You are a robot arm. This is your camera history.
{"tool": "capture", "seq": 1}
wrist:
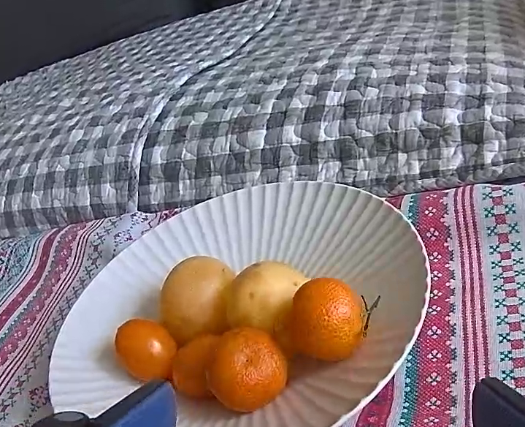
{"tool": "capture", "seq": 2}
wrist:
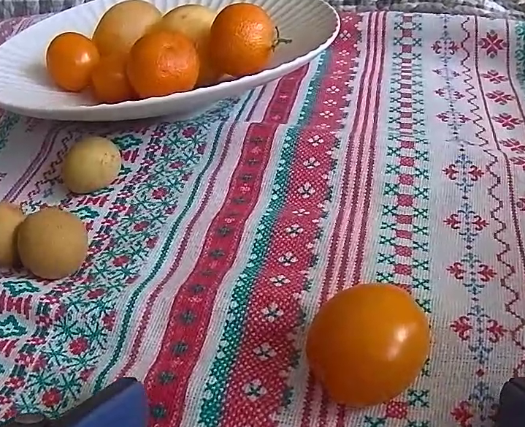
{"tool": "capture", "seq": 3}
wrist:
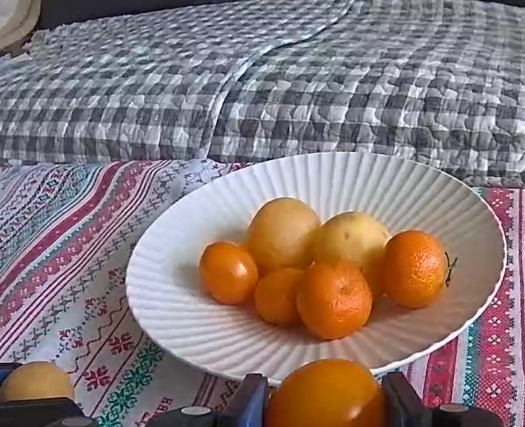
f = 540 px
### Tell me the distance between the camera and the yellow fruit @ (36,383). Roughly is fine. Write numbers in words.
One hundred sixty-eight millimetres.

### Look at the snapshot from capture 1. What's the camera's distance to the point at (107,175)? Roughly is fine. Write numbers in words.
Four hundred sixty-nine millimetres.

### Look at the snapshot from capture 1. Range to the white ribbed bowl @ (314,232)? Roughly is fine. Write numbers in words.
Three hundred twenty-four millimetres.

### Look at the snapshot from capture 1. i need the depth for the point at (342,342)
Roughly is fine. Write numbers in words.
Two hundred twenty-eight millimetres.

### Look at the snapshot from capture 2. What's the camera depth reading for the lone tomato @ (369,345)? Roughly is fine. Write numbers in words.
One hundred thirty-six millimetres.

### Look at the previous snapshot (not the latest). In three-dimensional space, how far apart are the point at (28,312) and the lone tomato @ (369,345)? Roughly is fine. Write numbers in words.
One hundred twenty millimetres.

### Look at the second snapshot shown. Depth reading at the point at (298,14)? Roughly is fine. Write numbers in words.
Three hundred twenty-eight millimetres.

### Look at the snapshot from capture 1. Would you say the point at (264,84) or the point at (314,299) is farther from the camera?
The point at (264,84).

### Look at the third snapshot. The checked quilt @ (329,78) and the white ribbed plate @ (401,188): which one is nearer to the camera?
The white ribbed plate.

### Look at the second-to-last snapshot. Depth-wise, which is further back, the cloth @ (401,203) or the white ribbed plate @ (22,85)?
The white ribbed plate.

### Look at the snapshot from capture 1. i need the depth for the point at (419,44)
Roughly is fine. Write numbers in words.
Four hundred fifty-four millimetres.

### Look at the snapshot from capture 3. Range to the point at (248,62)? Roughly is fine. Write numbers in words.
Five hundred nineteen millimetres.

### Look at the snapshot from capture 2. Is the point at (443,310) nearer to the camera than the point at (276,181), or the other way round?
The point at (443,310).

